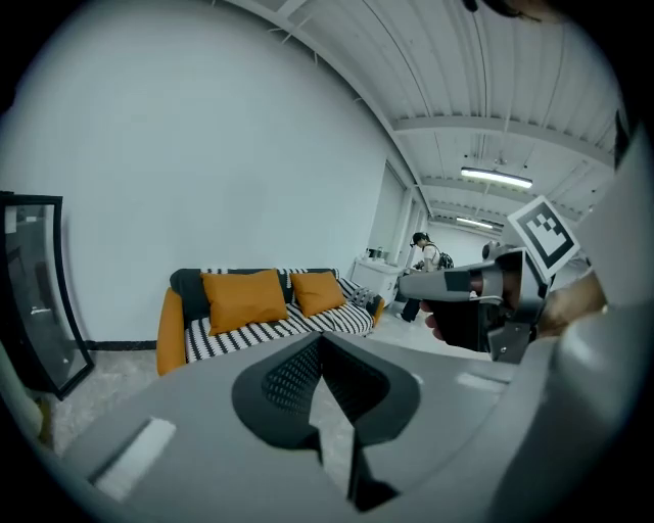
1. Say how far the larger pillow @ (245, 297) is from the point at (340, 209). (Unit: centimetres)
126.8 centimetres
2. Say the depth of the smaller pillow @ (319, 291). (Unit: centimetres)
127.8 centimetres
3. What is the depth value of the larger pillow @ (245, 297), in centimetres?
84.7 centimetres
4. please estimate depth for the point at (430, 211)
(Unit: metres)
4.298 metres
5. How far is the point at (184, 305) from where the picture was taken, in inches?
27.7 inches
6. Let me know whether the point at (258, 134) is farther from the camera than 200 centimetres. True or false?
False
